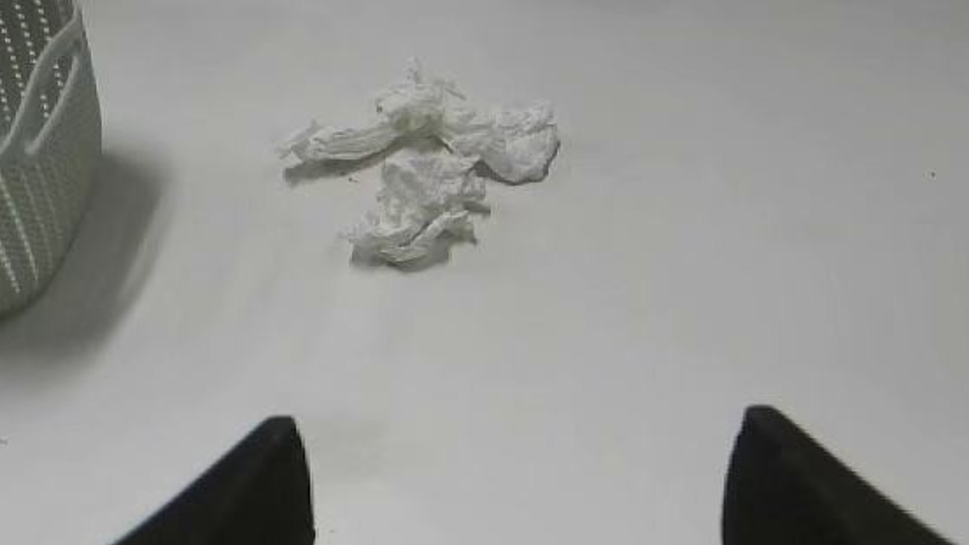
> Is the basket seen at 32,90 sitting left or right of the fingertips?
a) right b) left
b
> how much further forward from the jaw tips to the basket seen at 32,90
a) 0.45 metres b) 0.85 metres c) 0.24 metres d) 0.13 metres
c
> vertical distance from gripper axis to the basket seen at 32,90 (end-effector frame)? Round it.
0.01 metres up
